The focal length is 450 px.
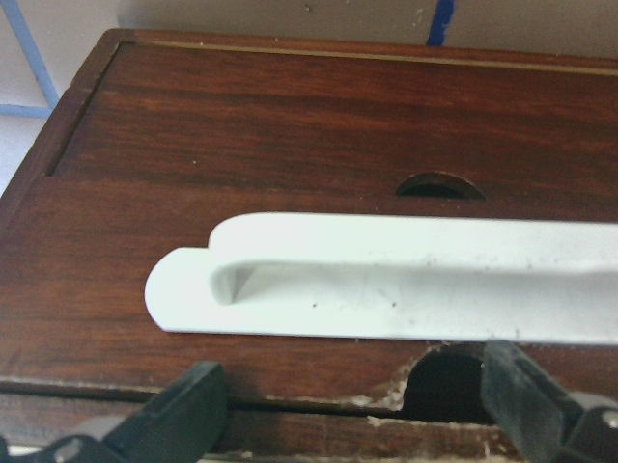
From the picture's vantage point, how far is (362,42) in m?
0.251

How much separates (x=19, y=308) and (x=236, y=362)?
0.246 feet

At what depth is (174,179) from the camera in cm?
18.5

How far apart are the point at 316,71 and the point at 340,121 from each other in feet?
0.131

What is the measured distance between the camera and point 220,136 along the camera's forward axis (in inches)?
8.01

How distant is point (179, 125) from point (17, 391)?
0.123 m

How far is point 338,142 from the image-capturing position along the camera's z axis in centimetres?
20.4

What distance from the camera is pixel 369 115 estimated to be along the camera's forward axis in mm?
217

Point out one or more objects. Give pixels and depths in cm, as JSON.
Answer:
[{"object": "white bar handle", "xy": [385, 290], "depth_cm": 13.9}]

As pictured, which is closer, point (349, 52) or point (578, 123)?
point (578, 123)

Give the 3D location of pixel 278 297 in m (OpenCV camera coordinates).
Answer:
(-0.012, 0.020, 0.137)

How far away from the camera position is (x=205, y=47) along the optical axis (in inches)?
9.65

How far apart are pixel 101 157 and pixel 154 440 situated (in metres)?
0.137

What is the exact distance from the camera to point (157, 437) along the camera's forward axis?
0.312 feet

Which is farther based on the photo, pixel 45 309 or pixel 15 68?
pixel 15 68

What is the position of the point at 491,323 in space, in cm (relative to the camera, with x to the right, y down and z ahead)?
(5.3, 2.9, 13.8)

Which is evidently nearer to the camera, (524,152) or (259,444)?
(259,444)

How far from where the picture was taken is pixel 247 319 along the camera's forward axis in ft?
0.444
